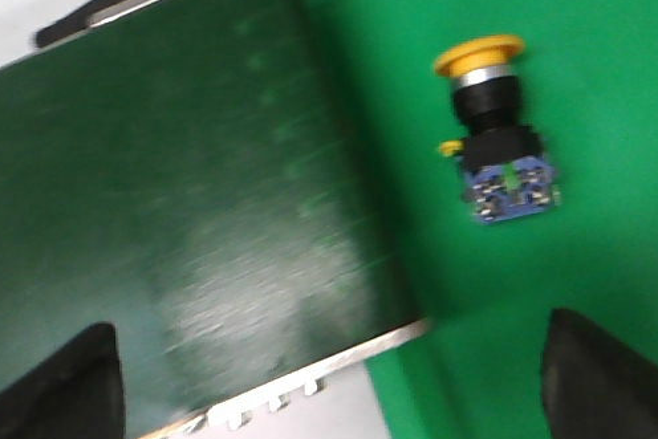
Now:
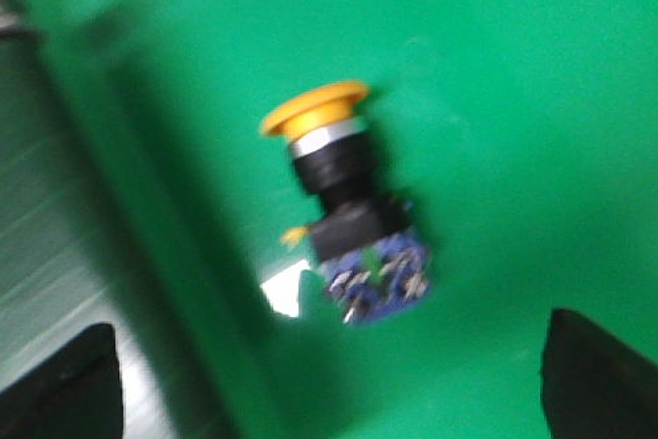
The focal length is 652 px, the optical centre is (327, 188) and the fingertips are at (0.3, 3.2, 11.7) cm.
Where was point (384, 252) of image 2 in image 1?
[519, 169]
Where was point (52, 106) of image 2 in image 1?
[298, 15]
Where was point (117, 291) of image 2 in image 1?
[329, 152]
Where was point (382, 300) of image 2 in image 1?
[514, 203]
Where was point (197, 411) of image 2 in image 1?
[378, 245]
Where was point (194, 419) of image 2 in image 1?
[375, 250]
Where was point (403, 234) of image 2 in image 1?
[538, 157]
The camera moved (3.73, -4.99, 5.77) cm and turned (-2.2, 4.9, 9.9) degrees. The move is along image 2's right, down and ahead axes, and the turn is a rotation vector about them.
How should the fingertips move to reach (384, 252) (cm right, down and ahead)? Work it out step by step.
Same point in image 1: (519, 169)
Lens distortion: small
With the camera's turn undone = (519, 169) rotated by (2.2, -4.9, -9.9) degrees = (452, 117)
Shift in y = 117 - 252 = -135 px
Pixels from centre = 117 - 188 = -71 px
Depth = (focal length × move down - pixels from centre × move ahead) / shift = (652 × (-4.99) - (-71) × 5.77) / (-135) = (-3253.48 - (-409.67)) / (-135) = -2843.81 / (-135) = 21.1 cm
Right of the camera = (x - centre x) × depth / focal length = (384 - 327) × 21.1 / 652 = 1.8 cm
Down from the camera = (y - centre y) × depth / focal length = (252 - 188) × 21.1 / 652 = 2.1 cm
Offset = (right, down, depth) - fingertips = (1.8, 2.1, 21.1) - (0.3, 3.2, 11.7) = (1.5, -1.1, 9.4) cm
Between the fingers? no
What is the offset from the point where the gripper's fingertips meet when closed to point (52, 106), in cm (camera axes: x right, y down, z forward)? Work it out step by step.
Same point in image 1: (298, 15)
Lens distortion: small
With the camera's turn undone = (298, 15) rotated by (2.2, -4.9, -9.9) degrees = (209, -1)
Shift in x = 209 - 52 = 157 px
Pixels from centre = 209 - 327 = -118 px
Depth = (focal length × move right - pixels from centre × move ahead) / shift = (652 × 3.73 - (-118) × 5.77) / 157 = (2431.96 - (-680.86)) / 157 = 3112.82 / 157 = 19.8 cm
Right of the camera = (x - centre x) × depth / focal length = (52 - 327) × 19.8 / 652 = -8.4 cm
Down from the camera = (y - centre y) × depth / focal length = (106 - 188) × 19.8 / 652 = -2.5 cm
Offset = (right, down, depth) - fingertips = (-8.4, -2.5, 19.8) - (0.3, 3.2, 11.7) = (-8.7, -5.7, 8.1) cm
Between the fingers? no
